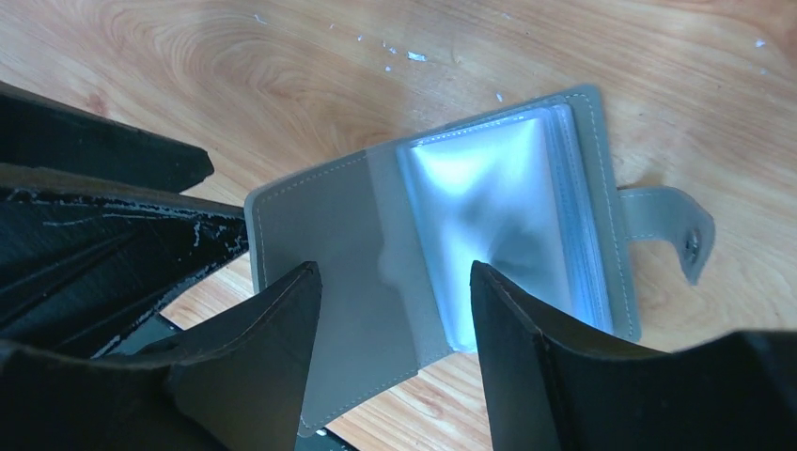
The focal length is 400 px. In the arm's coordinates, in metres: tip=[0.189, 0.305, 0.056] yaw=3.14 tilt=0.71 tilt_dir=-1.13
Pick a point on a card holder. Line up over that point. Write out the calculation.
Card holder: pixel (361, 215)
Going straight down, the gripper lands at: (391, 260)
Error right in the picture: about -0.010 m
Error up in the picture: about 0.019 m
Picture right, in the arm's axes = (cos(yaw), sin(yaw)) = (cos(3.14), sin(3.14)) = (-1.000, 0.002)
Picture up, in the arm's axes = (-sin(yaw), cos(yaw)) = (-0.002, -1.000)
Move = error right * picture right + error up * picture up = -0.010 * (-1.000, 0.002) + 0.019 * (-0.002, -1.000) = (0.010, -0.019) m
Goal = tip + move = (0.189, 0.305) + (0.010, -0.019) = (0.199, 0.286) m
Length of the move = sqrt(0.010^2 + (-0.019)^2) = 0.021 m
Lined up to begin with (within 0.02 m)? 0.021 >= 0.02, so no
